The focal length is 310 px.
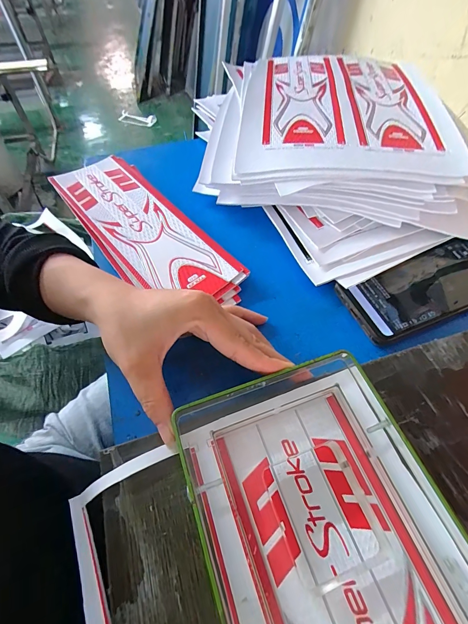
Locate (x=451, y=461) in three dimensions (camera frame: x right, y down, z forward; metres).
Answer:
(0.147, 0.101, 0.207)

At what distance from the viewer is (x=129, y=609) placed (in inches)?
6.52

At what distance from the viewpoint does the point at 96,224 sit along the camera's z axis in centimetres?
34.2

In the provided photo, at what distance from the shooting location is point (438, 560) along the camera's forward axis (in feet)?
0.548

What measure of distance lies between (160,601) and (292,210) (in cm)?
33.7

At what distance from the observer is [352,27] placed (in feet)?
3.828

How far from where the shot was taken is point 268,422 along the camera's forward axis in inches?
8.31

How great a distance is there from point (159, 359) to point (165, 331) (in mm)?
20

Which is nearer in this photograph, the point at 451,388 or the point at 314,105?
the point at 451,388

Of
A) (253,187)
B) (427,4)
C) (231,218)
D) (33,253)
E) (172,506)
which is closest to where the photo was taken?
(172,506)

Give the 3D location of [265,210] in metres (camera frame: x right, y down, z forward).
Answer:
(0.036, -0.116, 0.350)

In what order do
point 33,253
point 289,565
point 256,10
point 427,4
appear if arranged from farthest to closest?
point 256,10 > point 427,4 > point 33,253 > point 289,565

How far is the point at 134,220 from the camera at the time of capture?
351mm

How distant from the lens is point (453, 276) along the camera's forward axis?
309 millimetres

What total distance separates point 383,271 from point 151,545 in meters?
0.295

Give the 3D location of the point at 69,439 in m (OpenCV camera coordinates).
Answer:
(-0.252, 0.195, 0.467)

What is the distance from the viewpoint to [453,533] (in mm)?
171

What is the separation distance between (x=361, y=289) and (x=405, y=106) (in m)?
0.277

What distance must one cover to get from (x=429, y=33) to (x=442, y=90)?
0.184 metres

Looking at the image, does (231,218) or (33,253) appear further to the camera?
(231,218)

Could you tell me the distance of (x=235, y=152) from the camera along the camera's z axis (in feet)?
1.113

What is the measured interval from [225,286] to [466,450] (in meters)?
0.224
